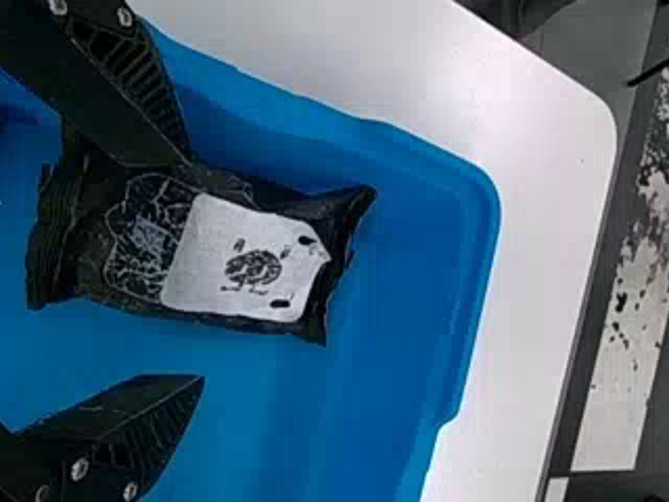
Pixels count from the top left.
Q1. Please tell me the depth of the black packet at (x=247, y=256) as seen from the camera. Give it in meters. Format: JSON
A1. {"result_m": 0.195}

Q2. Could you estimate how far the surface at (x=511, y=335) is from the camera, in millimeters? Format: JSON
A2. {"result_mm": 321}

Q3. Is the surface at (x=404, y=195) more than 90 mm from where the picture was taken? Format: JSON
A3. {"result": true}

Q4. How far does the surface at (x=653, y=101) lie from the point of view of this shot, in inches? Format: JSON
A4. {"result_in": 61.3}

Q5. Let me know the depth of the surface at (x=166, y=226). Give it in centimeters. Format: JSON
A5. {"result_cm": 18.1}

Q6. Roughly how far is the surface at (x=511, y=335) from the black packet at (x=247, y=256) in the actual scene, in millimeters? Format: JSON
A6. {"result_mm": 216}

